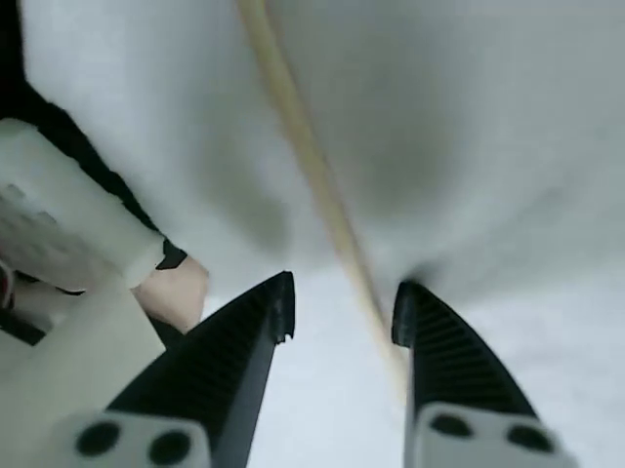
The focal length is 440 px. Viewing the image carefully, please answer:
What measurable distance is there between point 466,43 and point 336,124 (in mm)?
35

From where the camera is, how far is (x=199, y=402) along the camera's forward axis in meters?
0.086

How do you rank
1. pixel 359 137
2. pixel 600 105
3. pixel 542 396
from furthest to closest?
1. pixel 542 396
2. pixel 359 137
3. pixel 600 105

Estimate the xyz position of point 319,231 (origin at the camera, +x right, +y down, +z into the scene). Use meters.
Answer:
(0.000, -0.001, 0.134)

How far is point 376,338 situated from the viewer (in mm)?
150

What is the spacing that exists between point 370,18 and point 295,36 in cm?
1.8

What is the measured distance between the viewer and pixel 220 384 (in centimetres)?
9.1

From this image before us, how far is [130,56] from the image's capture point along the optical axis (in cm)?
12.1

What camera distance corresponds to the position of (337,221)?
0.418ft

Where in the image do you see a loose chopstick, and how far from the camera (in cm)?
[312, 166], 12.0 cm

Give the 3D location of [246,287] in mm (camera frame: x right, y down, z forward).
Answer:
(-26, 19, 157)

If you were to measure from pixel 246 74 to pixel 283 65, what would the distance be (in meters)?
0.012

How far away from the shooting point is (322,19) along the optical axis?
0.323ft

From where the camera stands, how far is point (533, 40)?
8.9cm

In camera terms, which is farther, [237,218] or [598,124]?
[237,218]

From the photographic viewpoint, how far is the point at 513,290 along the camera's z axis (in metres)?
0.122

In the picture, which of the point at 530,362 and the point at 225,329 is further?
the point at 530,362
